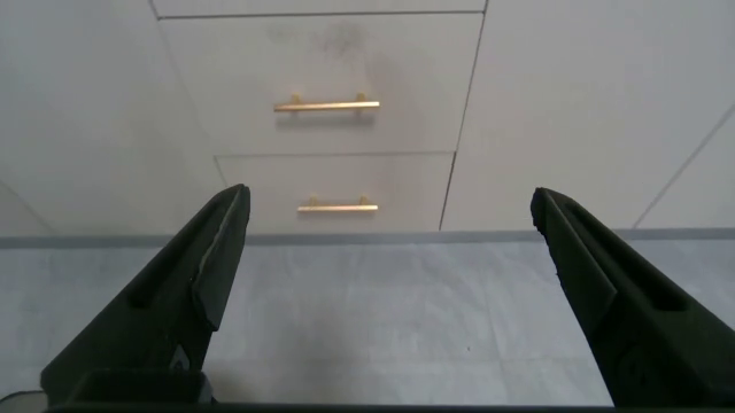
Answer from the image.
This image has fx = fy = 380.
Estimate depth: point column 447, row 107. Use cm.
Point column 447, row 107 is at a depth of 57.1 centimetres.

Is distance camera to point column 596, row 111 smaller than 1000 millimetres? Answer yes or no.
yes

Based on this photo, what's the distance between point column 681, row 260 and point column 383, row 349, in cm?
The segment joining point column 681, row 260 and point column 383, row 349 has a length of 70.5 centimetres.

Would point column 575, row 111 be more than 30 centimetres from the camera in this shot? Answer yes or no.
yes

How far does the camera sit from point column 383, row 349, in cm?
Along the camera's viewing axis, point column 383, row 349 is 73.6 centimetres out.

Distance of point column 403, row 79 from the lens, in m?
Measured from the camera, point column 403, row 79 is 0.531 metres away.

